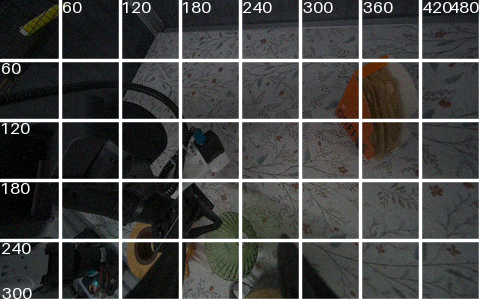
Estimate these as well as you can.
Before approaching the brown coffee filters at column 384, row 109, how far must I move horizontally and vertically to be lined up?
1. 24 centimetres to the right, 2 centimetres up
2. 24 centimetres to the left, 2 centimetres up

1.

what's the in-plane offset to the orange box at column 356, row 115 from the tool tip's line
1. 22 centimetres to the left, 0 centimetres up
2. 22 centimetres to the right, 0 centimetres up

2.

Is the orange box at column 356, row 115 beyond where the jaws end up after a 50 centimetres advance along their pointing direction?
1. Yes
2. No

2.

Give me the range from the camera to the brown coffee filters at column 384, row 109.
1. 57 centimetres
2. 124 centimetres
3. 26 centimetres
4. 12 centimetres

3.

